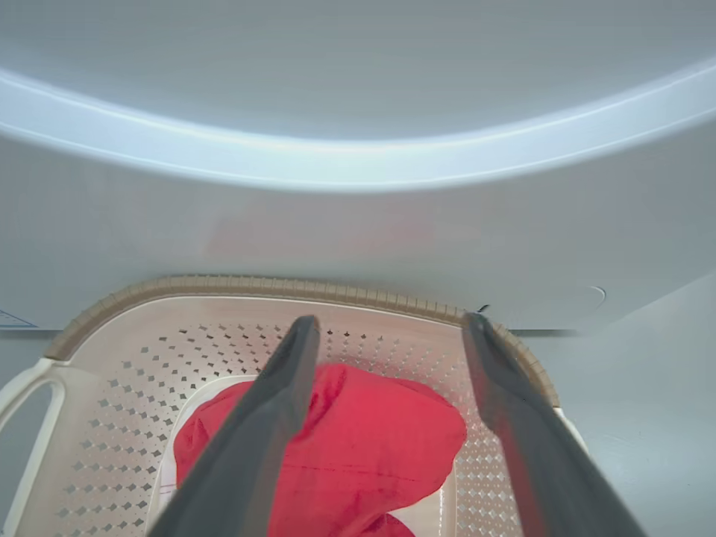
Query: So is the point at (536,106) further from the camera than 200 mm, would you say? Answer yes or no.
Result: No
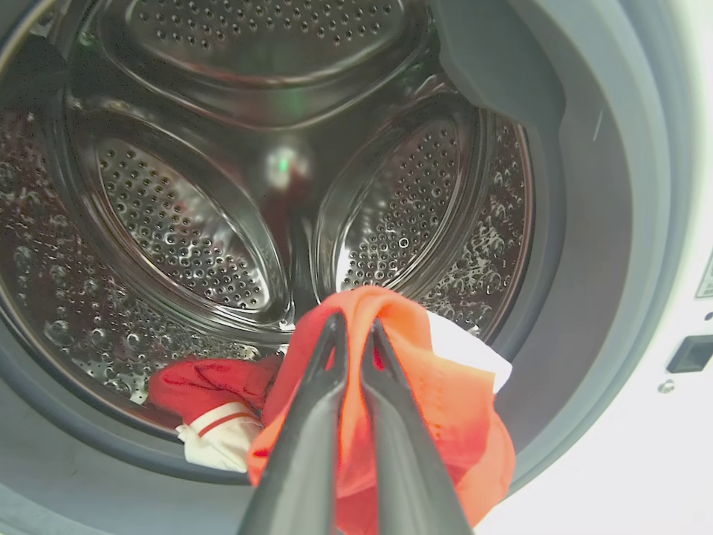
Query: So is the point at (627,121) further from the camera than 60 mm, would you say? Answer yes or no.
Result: Yes
